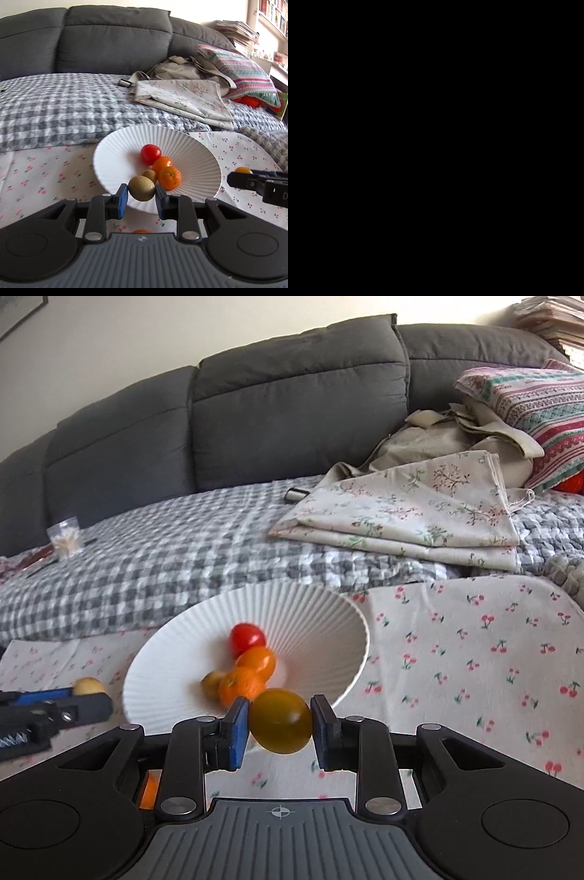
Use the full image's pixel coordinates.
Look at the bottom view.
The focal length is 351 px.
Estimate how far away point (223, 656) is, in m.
0.345
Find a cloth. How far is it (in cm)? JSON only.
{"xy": [492, 661], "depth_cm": 25.4}
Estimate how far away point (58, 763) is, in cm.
6.6
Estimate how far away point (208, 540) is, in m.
0.492
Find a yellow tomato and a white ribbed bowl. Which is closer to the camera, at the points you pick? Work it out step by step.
Yellow tomato: pixel (281, 720), depth ≈ 12.7 cm
White ribbed bowl: pixel (305, 610), depth ≈ 34.6 cm
Compare the depths: 12.7 < 34.6
Closer to the camera: yellow tomato
